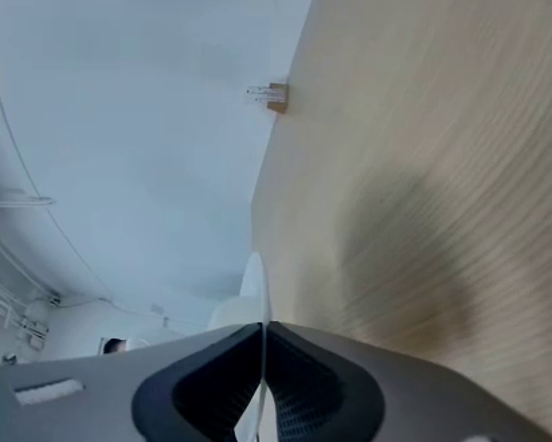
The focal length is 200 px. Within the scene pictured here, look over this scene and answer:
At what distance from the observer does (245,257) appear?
141.7cm

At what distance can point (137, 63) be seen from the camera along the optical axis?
51.0cm

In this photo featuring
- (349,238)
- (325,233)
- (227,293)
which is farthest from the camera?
(227,293)

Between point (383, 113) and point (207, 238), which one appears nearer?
point (383, 113)

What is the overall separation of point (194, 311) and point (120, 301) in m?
1.075

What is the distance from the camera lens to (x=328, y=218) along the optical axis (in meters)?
0.297

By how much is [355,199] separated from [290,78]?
52.9cm

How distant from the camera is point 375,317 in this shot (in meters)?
0.182

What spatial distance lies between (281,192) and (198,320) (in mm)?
2824

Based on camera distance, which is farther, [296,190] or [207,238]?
[207,238]

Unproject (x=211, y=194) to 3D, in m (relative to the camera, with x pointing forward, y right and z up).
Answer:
(0.975, -0.321, 0.136)

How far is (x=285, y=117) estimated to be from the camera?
1.877ft

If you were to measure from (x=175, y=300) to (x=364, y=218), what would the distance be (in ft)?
7.806

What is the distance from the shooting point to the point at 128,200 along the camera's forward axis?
0.980 meters

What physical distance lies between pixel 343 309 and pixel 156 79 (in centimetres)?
85.7

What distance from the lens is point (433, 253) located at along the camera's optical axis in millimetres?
135

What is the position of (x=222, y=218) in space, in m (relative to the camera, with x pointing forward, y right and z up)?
(1.109, -0.301, 0.016)

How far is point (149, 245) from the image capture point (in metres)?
1.290

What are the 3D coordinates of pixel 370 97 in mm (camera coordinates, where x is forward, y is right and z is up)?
(218, 117, 153)

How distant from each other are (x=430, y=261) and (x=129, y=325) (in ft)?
10.947

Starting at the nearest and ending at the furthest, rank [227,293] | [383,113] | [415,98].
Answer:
[415,98] < [383,113] < [227,293]

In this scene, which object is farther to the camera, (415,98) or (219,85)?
(219,85)

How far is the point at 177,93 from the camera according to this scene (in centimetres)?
61.2
